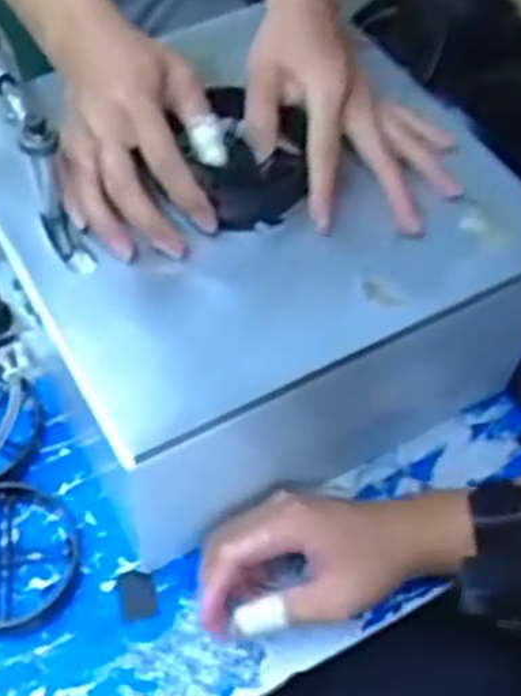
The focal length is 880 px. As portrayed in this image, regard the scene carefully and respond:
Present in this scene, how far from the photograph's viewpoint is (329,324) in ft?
1.633

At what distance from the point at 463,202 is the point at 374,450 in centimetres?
19.6

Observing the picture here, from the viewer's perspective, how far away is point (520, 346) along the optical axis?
0.622 meters

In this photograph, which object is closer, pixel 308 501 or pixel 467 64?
pixel 308 501

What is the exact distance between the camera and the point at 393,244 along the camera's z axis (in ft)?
1.755

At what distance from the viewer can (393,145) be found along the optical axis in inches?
22.60

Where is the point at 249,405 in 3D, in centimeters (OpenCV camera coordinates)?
(-0.6, 3.1, 47.3)

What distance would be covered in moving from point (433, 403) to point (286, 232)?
0.624ft

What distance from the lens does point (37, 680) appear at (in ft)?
1.727

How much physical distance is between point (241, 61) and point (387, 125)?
167mm

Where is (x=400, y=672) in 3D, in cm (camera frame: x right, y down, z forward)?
(8.7, 20.2, 54.7)

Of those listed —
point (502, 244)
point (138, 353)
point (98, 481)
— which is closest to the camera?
point (138, 353)

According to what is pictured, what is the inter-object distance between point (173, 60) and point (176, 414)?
233 millimetres

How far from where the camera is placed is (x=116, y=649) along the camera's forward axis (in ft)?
1.771

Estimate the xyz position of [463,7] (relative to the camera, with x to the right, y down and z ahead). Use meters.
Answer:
(0.184, -0.310, 0.833)

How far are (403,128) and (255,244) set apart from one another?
131 millimetres

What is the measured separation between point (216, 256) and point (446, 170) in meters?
0.161

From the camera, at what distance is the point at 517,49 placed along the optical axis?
30.70 inches

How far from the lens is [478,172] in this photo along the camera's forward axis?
57.0cm

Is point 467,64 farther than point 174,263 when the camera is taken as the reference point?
Yes

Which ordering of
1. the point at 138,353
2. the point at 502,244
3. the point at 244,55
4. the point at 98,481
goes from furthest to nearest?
the point at 244,55 > the point at 98,481 > the point at 502,244 > the point at 138,353

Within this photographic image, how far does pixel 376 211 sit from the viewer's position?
553 mm

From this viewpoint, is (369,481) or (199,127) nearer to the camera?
(199,127)
